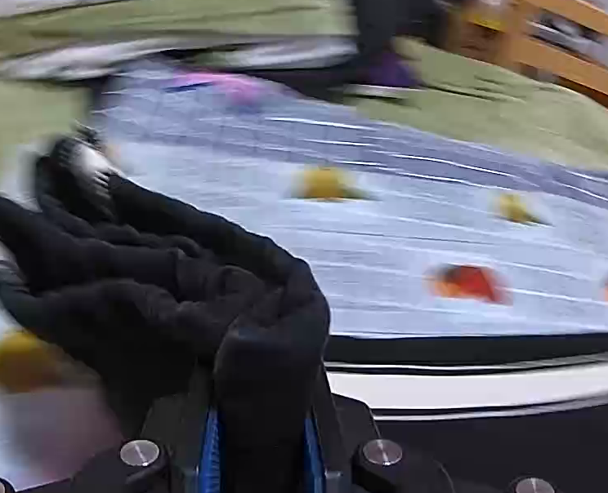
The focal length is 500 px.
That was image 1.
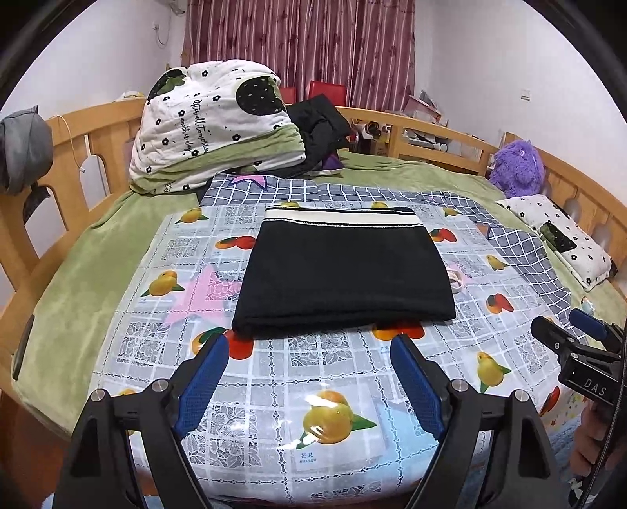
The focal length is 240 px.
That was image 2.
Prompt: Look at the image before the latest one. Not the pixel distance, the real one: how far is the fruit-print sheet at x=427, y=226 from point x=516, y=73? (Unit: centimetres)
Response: 83.5

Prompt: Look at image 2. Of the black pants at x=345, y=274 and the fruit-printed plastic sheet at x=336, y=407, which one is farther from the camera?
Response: black pants

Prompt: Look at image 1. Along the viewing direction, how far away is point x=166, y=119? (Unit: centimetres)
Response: 56.7

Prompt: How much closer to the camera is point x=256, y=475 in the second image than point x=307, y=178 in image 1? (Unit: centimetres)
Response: 35.1

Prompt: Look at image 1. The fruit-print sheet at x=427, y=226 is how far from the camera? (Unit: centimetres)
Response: 51.2

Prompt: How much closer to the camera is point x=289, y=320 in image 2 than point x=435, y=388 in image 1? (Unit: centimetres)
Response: 4.9

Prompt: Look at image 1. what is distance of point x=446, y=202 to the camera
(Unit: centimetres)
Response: 54.9

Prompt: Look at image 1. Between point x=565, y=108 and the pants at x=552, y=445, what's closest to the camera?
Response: pants at x=552, y=445

